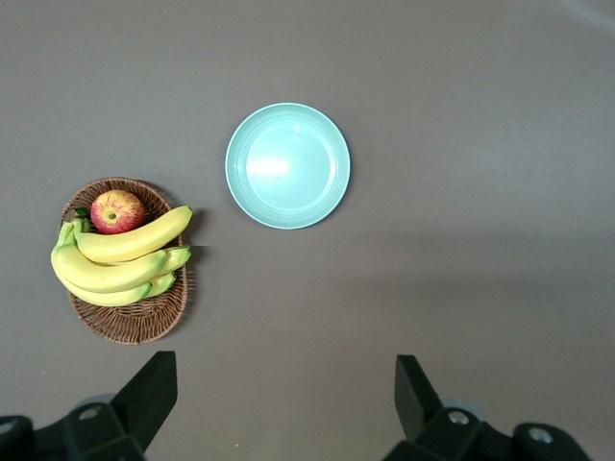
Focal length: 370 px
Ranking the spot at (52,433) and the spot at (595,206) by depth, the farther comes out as the spot at (595,206).
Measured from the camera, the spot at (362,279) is 634 millimetres away.
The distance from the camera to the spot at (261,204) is 613 millimetres.
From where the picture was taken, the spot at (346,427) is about 667 millimetres away.
